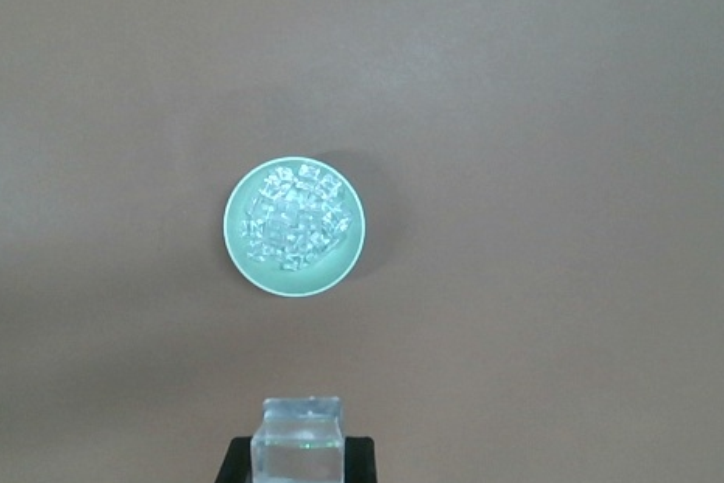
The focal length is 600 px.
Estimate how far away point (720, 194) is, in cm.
61.8
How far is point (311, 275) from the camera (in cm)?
60.4
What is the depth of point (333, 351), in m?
0.65
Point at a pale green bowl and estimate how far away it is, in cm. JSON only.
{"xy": [317, 278], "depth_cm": 59.8}
